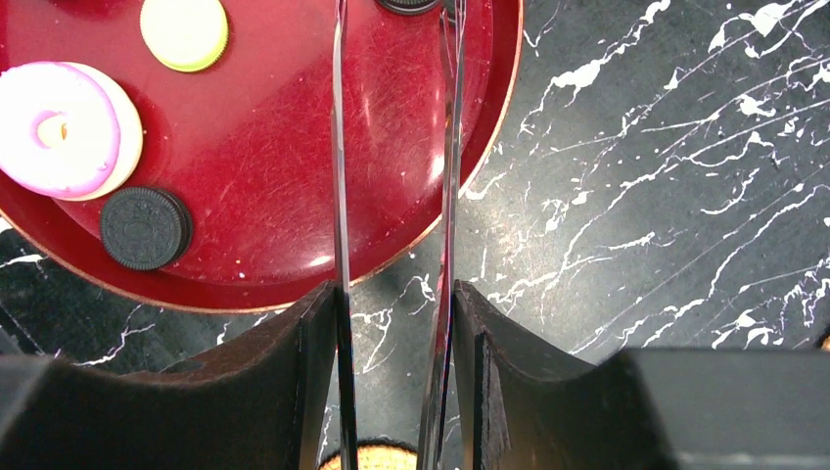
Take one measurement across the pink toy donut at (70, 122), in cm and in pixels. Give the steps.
True size: about 6.6 cm
Edges: (71, 63), (71, 200)
Size in the image = 200 - 63 = 137 px
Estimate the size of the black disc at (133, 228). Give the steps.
True size: about 4.7 cm
Edges: (100, 228), (192, 228)
Size in the image = 192 - 100 = 92 px
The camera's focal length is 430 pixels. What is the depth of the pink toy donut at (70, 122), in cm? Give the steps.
Distance from the camera = focal length * true size / size in the image = 430 * 6.6 / 137 = 20.7 cm
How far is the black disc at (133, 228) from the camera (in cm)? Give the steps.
Distance from the camera = focal length * true size / size in the image = 430 * 4.7 / 92 = 22.0 cm
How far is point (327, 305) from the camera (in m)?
0.13
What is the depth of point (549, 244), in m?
0.24
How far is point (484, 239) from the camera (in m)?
0.24
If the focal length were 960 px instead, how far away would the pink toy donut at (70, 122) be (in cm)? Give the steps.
Distance from the camera = focal length * true size / size in the image = 960 * 6.6 / 137 = 46.2 cm
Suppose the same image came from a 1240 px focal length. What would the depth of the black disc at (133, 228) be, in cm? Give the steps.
Distance from the camera = focal length * true size / size in the image = 1240 * 4.7 / 92 = 63.3 cm
